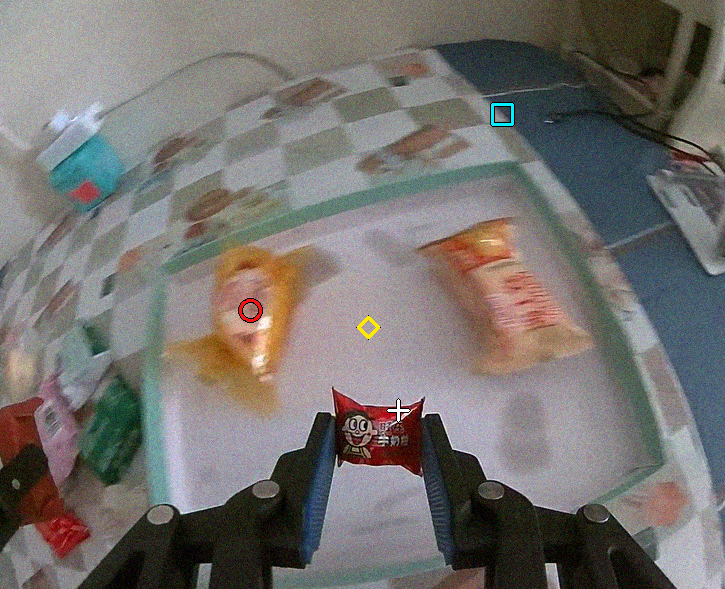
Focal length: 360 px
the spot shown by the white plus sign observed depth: 112mm
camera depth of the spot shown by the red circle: 196mm
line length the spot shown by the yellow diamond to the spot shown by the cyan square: 270mm
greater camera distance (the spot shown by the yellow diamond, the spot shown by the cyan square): the spot shown by the cyan square
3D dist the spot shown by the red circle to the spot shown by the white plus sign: 117mm
